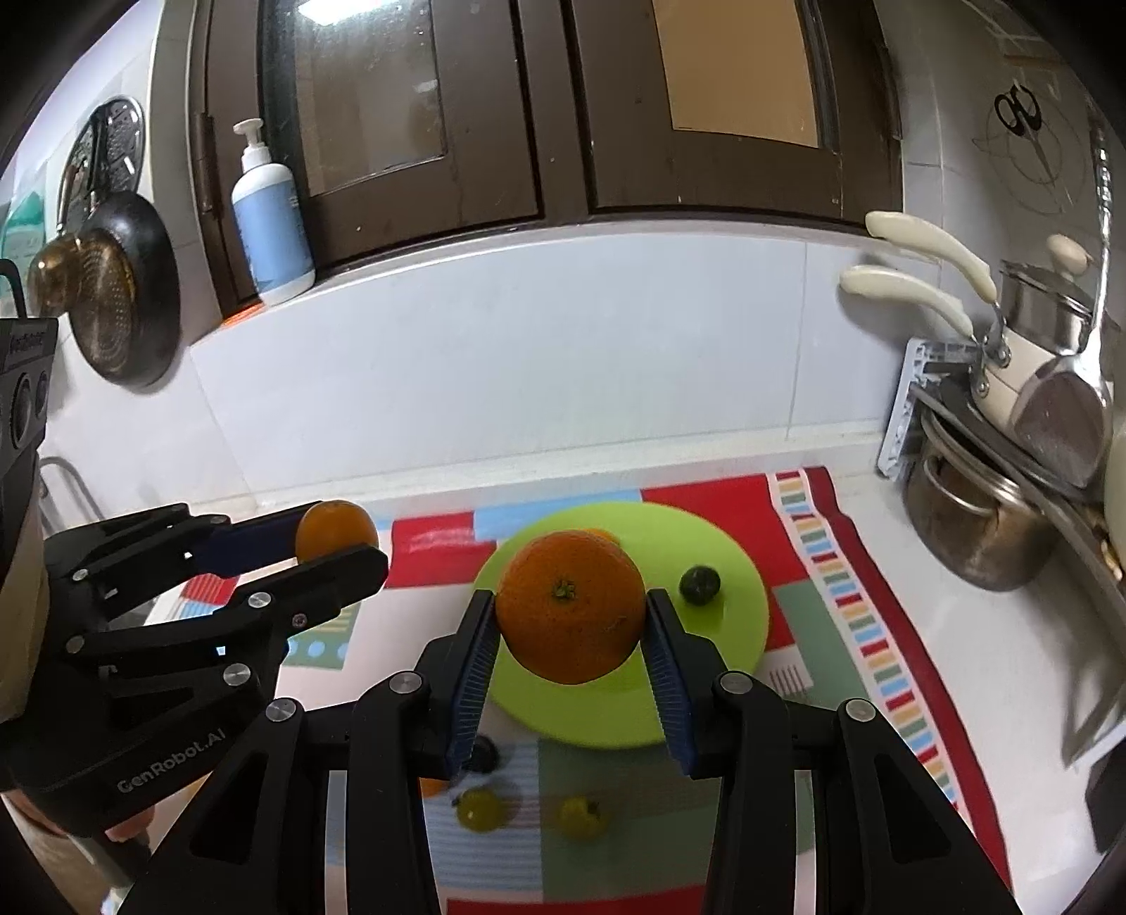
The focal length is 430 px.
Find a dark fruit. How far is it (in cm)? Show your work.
Pixel: (701, 585)
Endpoints: (684, 600), (715, 570)
Size in the image = sqrt((715 - 684)**2 + (600 - 570)**2) = 43 px
True size ~ 3.1 cm
Distance from the camera = focal length * true size / size in the image = 430 * 3.1 / 43 = 31.0 cm
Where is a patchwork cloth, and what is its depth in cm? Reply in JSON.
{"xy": [873, 634], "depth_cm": 25.7}
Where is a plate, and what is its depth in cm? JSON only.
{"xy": [732, 564], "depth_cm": 31.4}
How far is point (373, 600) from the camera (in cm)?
34.5
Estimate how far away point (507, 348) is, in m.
0.34
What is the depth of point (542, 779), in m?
0.22
